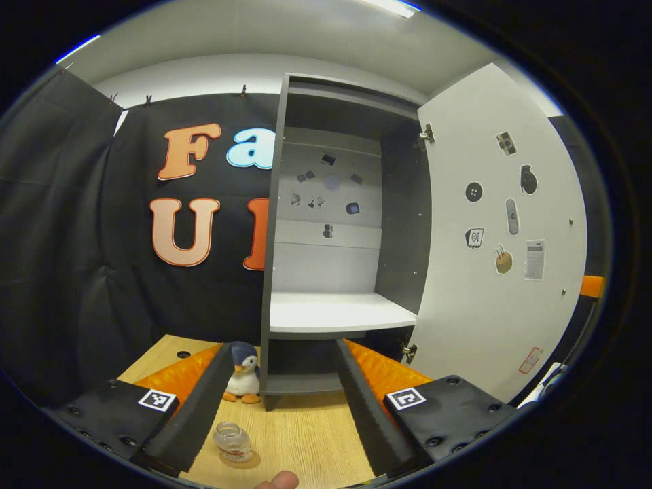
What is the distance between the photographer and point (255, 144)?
77.7cm

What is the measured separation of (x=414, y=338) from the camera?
440 millimetres

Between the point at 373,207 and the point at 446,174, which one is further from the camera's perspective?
the point at 373,207

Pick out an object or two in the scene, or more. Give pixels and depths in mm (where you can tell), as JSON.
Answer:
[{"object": "penguin plush", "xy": [243, 379], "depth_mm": 426}, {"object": "table", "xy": [310, 434]}, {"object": "grey cabinet", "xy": [273, 224], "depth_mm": 342}, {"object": "small clear glass bottle", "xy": [233, 442]}]

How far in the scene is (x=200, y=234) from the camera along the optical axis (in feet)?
2.31

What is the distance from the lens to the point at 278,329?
1.186 ft

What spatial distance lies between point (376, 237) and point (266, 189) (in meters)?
0.44

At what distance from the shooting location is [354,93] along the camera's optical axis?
15.85 inches

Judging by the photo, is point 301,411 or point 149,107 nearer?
point 301,411

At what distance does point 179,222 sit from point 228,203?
0.21 m

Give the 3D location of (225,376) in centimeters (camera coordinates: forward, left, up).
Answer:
(10.6, 6.1, -9.9)

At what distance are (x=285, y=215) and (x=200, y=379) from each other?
0.58 meters

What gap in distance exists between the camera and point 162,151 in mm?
658

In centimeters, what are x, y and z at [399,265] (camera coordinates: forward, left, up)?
(58.1, -20.8, -6.4)

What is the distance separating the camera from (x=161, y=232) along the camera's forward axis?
0.67 meters

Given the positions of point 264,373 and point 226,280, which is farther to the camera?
point 226,280

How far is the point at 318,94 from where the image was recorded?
0.38 m

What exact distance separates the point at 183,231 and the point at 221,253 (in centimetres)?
18.3
